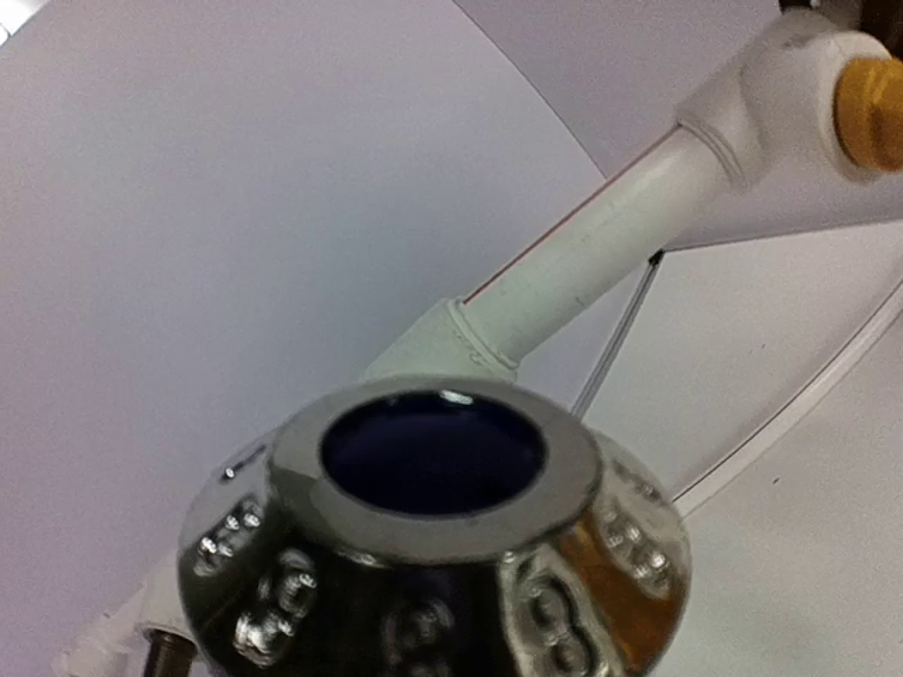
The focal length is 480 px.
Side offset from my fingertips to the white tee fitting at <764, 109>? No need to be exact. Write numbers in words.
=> Right: eight centimetres.
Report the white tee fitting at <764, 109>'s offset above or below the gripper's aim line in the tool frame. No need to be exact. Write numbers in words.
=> Up: ten centimetres.
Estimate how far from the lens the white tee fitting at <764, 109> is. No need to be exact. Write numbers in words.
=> Ten centimetres.
